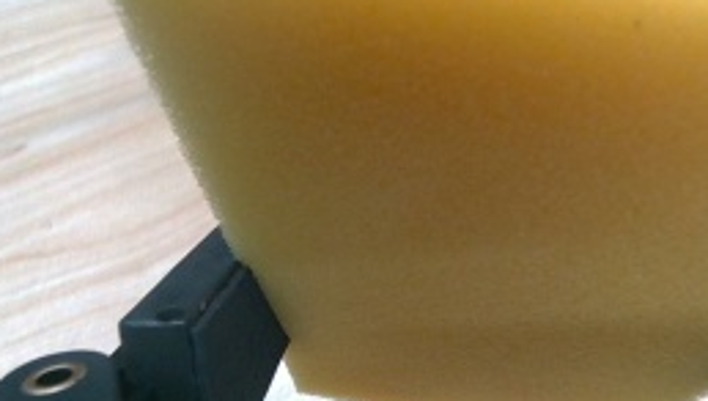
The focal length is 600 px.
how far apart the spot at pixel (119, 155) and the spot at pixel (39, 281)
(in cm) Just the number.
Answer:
6.5
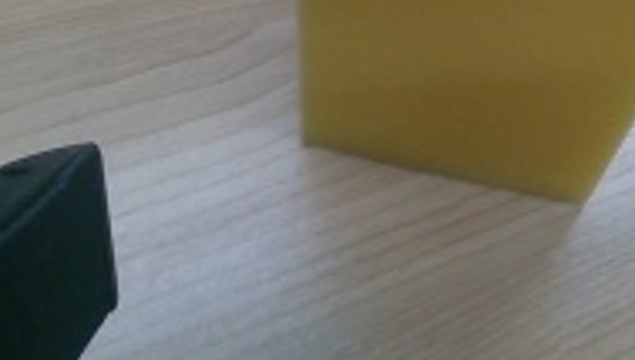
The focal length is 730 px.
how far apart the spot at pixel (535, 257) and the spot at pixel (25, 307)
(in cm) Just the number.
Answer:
11.6
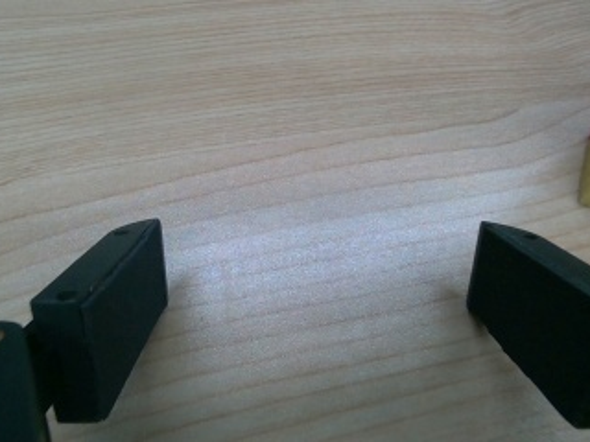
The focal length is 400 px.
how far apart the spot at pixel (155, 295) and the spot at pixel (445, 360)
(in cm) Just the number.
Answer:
6.9
